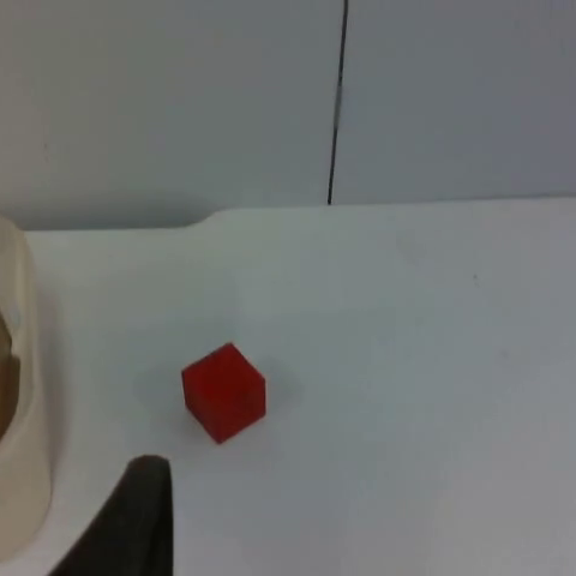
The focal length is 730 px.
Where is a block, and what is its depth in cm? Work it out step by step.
Location: (223, 390)
Endpoints: (203, 358), (246, 426)
Size in the image = √((246 − 203)² + (426 − 358)²) = 80 px
Actual size ≈ 6.6 cm
Distance from the camera = focal length × actual size / size in the image = 730 × 6.6 / 80 = 60.2 cm
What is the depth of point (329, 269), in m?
0.718
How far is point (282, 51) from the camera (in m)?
0.654
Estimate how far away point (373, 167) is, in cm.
74.8
